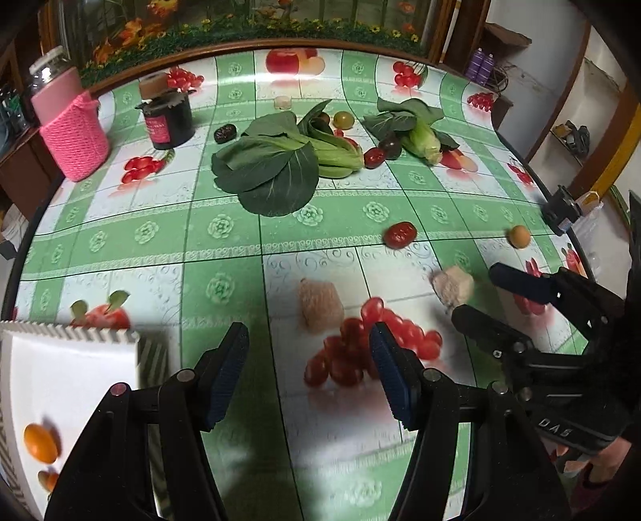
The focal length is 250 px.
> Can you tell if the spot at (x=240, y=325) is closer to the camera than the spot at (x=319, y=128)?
Yep
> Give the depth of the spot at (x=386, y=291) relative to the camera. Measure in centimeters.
Roughly 16.5 centimeters
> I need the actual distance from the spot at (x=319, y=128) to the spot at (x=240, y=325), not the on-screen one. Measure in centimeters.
Roughly 19.9 centimeters
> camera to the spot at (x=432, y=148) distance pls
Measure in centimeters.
Roughly 23.0 centimeters
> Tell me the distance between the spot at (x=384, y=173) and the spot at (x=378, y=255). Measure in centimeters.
Roughly 10.3 centimeters
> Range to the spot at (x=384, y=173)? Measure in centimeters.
Roughly 23.1 centimeters
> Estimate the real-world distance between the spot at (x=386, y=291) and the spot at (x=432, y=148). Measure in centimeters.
Roughly 18.3 centimeters
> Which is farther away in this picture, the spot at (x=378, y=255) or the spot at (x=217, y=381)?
The spot at (x=378, y=255)
